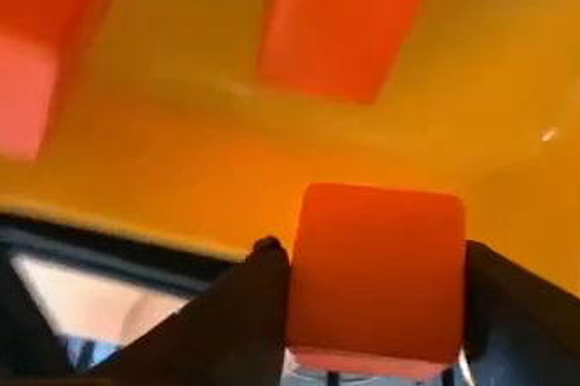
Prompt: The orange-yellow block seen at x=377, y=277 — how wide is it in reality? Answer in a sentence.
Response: The width of the orange-yellow block seen at x=377, y=277 is 28 mm.

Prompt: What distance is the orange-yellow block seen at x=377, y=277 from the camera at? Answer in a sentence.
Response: From the viewpoint of this photo, the orange-yellow block seen at x=377, y=277 is 92 mm away.

